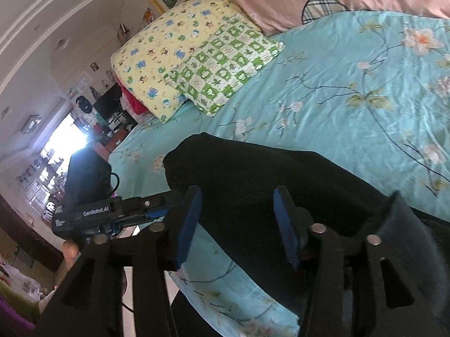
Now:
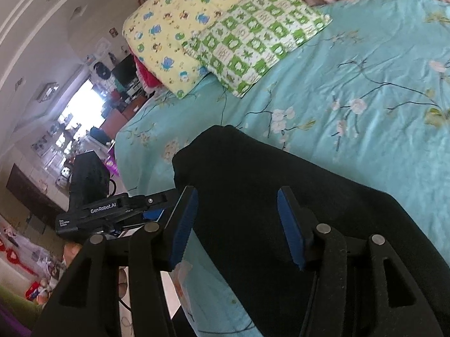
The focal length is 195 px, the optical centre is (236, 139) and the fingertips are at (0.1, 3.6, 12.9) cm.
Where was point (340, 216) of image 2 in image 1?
[288, 177]
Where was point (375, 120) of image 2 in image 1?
[308, 113]
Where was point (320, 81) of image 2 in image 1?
[271, 95]
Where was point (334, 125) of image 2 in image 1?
[279, 122]
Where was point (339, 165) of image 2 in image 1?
[282, 145]
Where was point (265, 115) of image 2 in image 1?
[231, 125]
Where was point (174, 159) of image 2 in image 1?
[164, 161]
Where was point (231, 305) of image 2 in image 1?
[214, 255]
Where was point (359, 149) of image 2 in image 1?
[296, 133]
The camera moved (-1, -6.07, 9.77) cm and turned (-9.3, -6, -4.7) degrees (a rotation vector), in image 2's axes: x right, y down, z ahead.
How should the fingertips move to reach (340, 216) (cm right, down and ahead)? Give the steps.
In image 1: (288, 177)
Lens distortion: too large to triangulate
Depth ≈ 14.0 cm
Right of the camera ≈ 8.8 cm
Down from the camera ≈ 6.5 cm
Offset = (right, down, depth) - fingertips = (8.8, 6.5, 14.0) - (0.1, 3.6, 12.9) = (8.7, 2.9, 1.1) cm
If I closed now, would that point be between the fingertips? no
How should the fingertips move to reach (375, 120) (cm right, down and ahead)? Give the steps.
In image 1: (308, 113)
Lens distortion: too large to triangulate
Depth ≈ 19.5 cm
Right of the camera ≈ 17.1 cm
Down from the camera ≈ -2.4 cm
Offset = (right, down, depth) - fingertips = (17.1, -2.4, 19.5) - (0.1, 3.6, 12.9) = (17.0, -6.0, 6.6) cm
If I closed now, would that point be between the fingertips? no
